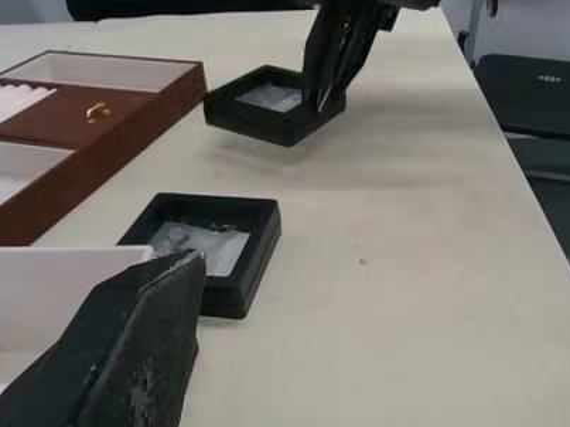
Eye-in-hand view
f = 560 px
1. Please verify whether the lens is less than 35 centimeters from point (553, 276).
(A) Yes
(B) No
A
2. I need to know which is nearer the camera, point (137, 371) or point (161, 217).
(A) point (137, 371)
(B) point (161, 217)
A
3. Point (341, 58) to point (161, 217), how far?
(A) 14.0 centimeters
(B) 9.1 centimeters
A
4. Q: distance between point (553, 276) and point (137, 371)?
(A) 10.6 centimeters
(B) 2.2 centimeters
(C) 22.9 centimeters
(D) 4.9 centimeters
C
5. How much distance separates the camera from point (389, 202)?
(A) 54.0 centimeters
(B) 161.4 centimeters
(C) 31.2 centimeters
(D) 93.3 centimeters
C
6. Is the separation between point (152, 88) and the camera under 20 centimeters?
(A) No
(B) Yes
A
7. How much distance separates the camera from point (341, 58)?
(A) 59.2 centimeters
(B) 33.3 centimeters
B
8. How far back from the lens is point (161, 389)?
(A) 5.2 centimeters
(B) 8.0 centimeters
B
